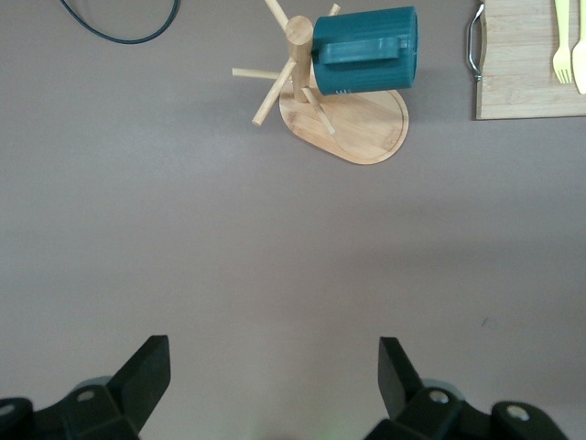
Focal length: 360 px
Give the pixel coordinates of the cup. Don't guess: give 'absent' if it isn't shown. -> x=366, y=50
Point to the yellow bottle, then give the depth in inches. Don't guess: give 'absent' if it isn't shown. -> absent
